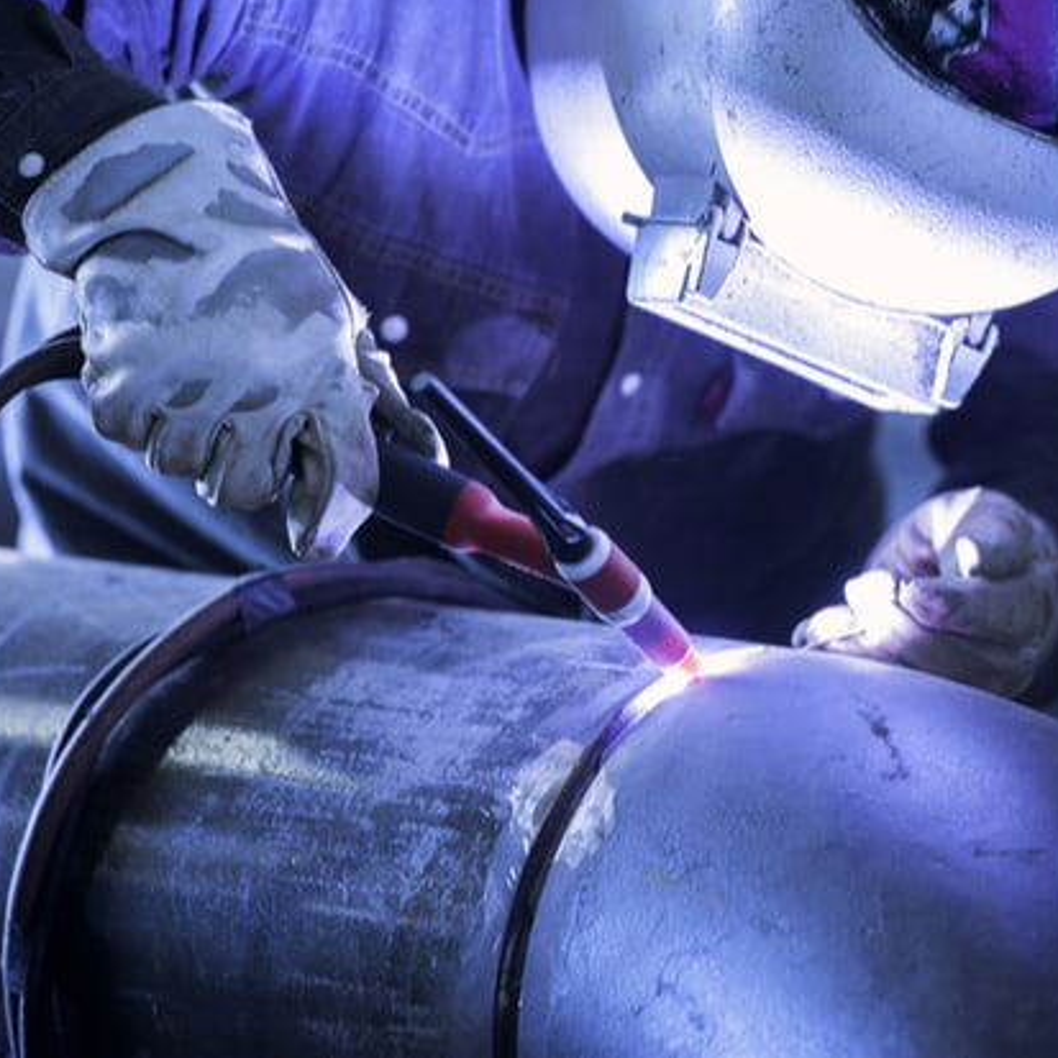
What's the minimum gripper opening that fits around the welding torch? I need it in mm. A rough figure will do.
To fit around the welding torch, the fingers should spread 40 mm.
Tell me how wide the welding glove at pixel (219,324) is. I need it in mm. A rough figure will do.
For the welding glove at pixel (219,324), the width is 129 mm.
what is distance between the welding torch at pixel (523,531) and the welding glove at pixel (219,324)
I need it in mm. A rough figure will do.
The segment joining the welding torch at pixel (523,531) and the welding glove at pixel (219,324) has a length of 170 mm.
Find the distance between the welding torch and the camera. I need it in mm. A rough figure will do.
The depth at the welding torch is 1160 mm.
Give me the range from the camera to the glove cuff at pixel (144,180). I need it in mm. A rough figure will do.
The glove cuff at pixel (144,180) sits 1160 mm from the camera.
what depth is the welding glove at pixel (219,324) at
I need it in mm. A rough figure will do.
The range from the camera to the welding glove at pixel (219,324) is 1140 mm.
